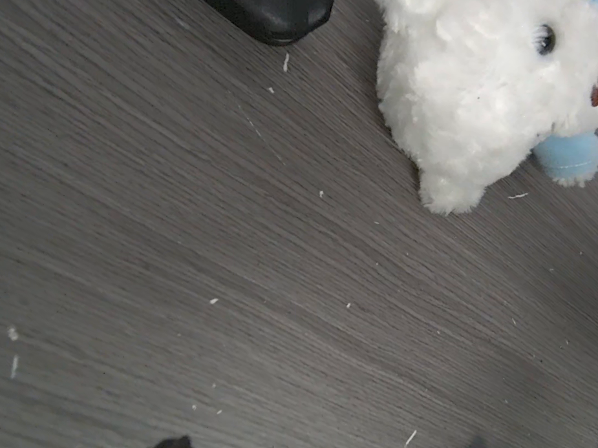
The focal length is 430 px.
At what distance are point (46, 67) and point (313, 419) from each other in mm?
183

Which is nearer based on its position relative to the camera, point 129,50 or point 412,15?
point 412,15

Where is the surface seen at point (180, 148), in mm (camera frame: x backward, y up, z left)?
(-210, 32, 50)

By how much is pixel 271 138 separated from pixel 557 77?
0.140 metres

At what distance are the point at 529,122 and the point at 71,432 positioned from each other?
0.224 m

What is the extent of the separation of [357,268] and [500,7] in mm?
138

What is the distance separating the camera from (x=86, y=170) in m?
0.196

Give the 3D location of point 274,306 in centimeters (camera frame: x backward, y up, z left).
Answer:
(-21.7, -3.8, 0.9)

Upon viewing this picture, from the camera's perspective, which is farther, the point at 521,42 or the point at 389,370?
the point at 389,370

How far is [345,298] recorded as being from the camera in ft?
0.760

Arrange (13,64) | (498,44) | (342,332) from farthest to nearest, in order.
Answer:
(342,332) > (13,64) > (498,44)

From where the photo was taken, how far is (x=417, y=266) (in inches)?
9.90

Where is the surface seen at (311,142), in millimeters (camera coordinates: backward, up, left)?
(-234, 41, -9)

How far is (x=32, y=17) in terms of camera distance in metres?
0.196

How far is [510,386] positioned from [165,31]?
278 millimetres

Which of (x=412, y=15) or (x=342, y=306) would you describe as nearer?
(x=412, y=15)

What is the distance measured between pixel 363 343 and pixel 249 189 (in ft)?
0.317

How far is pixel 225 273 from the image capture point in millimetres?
210

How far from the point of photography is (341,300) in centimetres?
23.0

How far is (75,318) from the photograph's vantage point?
18.9 centimetres

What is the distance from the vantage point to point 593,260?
32.2 centimetres

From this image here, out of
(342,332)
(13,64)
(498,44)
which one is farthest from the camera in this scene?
(342,332)

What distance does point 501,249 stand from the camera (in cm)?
28.0
